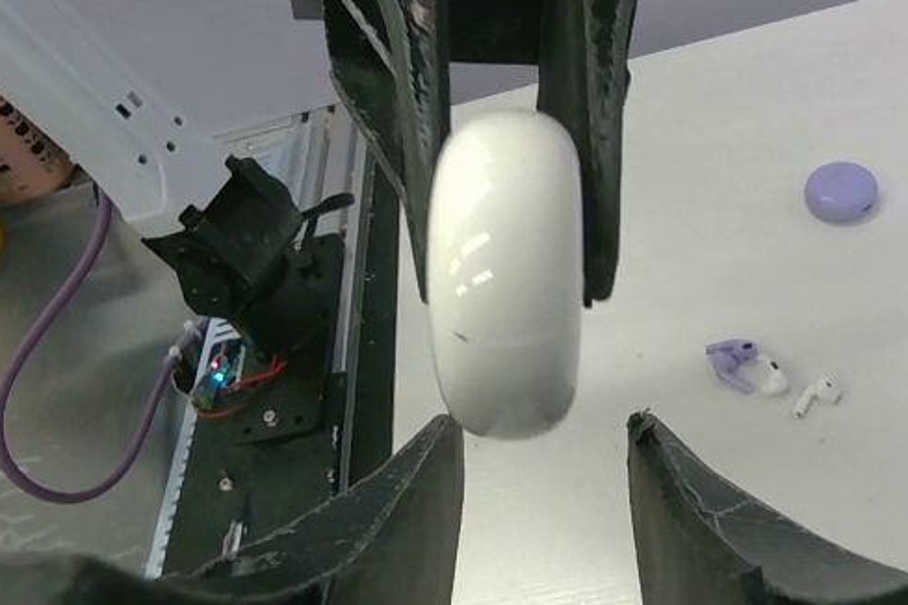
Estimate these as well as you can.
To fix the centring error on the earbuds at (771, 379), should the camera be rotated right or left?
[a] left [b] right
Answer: [b]
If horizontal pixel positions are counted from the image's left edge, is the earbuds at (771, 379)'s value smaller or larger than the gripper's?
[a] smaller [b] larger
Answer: [b]
